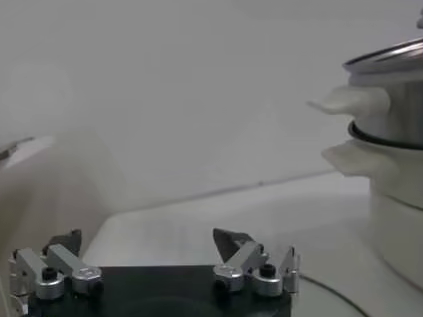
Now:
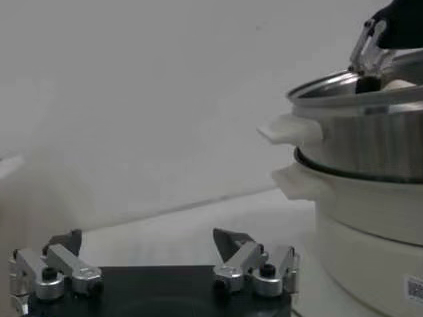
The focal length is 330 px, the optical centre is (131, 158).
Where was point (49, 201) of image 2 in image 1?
[78, 182]
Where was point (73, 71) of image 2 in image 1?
[106, 50]
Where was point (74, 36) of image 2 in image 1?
[107, 13]
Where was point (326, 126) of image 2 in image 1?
[394, 93]
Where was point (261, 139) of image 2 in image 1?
[302, 122]
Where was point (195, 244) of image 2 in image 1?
[230, 228]
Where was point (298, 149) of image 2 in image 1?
[354, 125]
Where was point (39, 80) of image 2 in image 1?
[71, 59]
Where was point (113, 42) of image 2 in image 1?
[147, 19]
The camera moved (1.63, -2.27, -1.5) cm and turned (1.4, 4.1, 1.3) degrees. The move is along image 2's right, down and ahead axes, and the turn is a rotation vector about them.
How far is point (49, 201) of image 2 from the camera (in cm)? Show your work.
Match in image 1: (78, 182)
Lens distortion: small
Corrected for the turn = (78, 182) rotated by (-1.4, -4.1, -1.3) degrees = (54, 192)
Disparity in y = 192 - 201 = -9 px, too small to triangulate
Estimated depth ~ 76.7 cm
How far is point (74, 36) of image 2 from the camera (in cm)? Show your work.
Match in image 1: (107, 13)
Lens distortion: small
Corrected for the turn = (107, 13) rotated by (-1.4, -4.1, -1.3) degrees = (80, 22)
Disparity in y = 22 - 36 = -14 px
Pixels from centre = 22 - 158 = -136 px
Depth = (focal length * move down - pixels from centre * move ahead) / disparity = (330 * (-2.27) - (-136) * (-1.5)) / (-14) = (-749.1 - 204) / (-14) = -953.1 / (-14) = 68.1 cm
